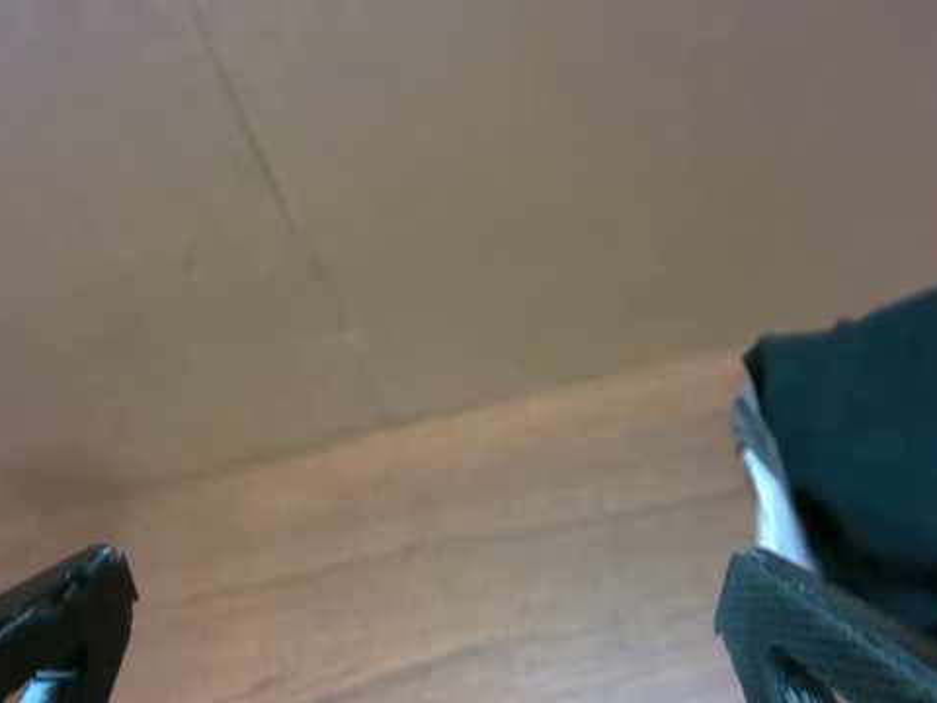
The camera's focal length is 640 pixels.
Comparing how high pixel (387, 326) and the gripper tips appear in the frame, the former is higher.
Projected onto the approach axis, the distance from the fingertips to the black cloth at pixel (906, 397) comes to 20.4 centimetres.
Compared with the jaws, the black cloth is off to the right.
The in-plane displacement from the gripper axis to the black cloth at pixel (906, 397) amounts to 23.8 centimetres right and 8.0 centimetres down.
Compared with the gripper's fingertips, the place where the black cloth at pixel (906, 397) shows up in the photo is higher.
